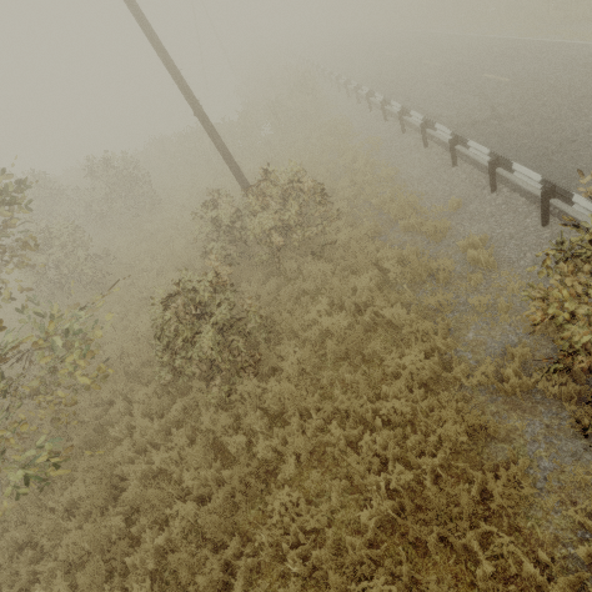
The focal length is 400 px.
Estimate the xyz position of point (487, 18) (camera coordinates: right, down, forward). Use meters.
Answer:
(11.85, -17.19, 23.33)

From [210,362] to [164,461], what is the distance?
2118 millimetres

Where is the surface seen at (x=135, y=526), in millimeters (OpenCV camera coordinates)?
(-2569, 3667, 6737)

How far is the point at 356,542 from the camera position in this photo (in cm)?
525

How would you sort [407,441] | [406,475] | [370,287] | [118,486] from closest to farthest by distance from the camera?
[406,475] < [407,441] < [118,486] < [370,287]

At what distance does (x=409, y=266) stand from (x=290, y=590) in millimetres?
5716

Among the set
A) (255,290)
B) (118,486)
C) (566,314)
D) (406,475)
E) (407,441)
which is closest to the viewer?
(566,314)

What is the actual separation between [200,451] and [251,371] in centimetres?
161

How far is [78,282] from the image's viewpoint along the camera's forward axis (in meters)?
14.8

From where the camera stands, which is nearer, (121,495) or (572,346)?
(572,346)

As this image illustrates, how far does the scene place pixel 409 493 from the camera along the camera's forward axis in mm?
5724

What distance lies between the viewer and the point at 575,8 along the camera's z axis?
16.8 metres

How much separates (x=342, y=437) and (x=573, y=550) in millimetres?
3003

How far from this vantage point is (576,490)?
4893 millimetres

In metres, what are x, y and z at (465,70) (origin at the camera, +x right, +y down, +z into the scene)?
(7.39, -9.86, 16.66)

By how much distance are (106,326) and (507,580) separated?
633 cm

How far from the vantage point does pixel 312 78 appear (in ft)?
70.9

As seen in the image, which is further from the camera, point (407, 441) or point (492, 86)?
point (492, 86)

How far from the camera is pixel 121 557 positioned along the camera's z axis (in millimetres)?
6434

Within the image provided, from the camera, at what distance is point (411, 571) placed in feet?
16.0

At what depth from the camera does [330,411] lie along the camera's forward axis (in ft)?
22.7

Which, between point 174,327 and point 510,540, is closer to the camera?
point 510,540
